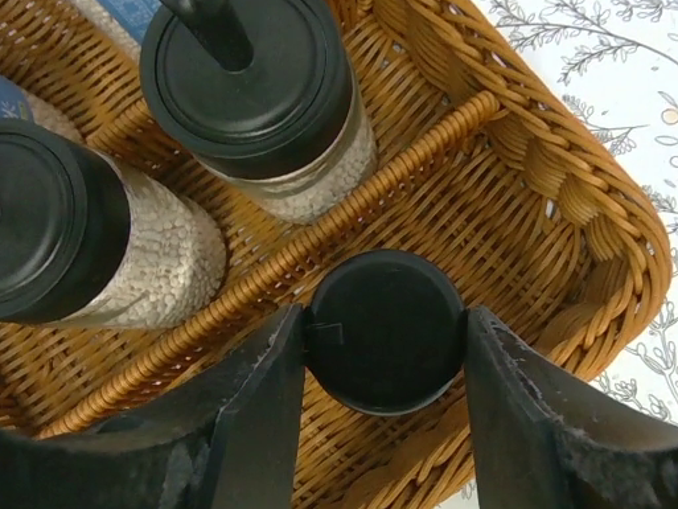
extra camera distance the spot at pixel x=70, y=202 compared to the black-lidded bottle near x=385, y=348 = 1.4 inches.
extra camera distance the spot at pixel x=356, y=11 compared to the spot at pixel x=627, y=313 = 3.1 inches.
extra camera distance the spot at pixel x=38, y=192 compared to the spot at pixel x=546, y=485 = 4.2 inches.
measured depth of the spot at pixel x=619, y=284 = 7.8 inches.
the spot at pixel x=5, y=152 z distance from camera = 7.0 inches.
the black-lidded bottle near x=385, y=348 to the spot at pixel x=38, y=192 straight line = 4.4 inches.
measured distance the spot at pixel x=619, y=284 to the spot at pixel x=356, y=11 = 6.8 inches.
